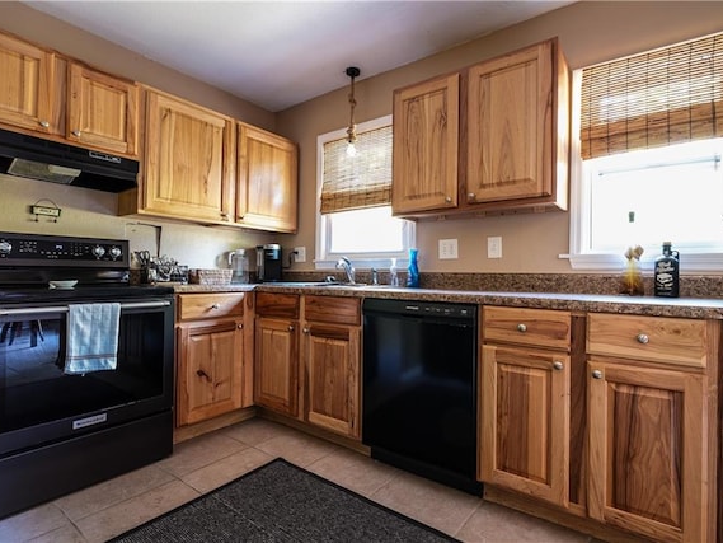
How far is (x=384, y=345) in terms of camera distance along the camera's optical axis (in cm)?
207

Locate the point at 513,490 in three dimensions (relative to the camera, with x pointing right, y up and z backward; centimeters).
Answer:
(64, -91, -168)

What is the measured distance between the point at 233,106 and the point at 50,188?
1.45 m

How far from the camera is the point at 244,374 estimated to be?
8.67 ft

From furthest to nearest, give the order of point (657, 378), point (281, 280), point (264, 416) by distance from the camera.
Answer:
point (281, 280), point (264, 416), point (657, 378)

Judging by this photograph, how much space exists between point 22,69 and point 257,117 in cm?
166

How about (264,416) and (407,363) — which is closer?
(407,363)

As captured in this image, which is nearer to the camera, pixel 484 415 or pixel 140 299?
pixel 484 415

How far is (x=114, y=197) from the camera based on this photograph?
2.63 meters

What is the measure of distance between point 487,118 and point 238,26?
5.02ft

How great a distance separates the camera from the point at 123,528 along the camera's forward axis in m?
1.65

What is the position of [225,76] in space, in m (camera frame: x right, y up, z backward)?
(-0.98, 1.41, -2.99)

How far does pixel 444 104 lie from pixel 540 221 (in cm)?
83

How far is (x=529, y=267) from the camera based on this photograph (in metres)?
2.22

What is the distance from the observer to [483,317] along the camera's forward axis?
69.0 inches

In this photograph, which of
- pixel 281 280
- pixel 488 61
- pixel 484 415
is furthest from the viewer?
pixel 281 280

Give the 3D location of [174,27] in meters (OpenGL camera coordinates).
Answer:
(-1.09, 1.42, -2.41)

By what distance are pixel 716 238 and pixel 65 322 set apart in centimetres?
296

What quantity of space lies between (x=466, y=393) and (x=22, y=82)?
2.56 metres

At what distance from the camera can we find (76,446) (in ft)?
6.30

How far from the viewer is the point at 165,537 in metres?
1.59

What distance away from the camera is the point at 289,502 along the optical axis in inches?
71.2

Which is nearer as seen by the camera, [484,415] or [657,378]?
[657,378]
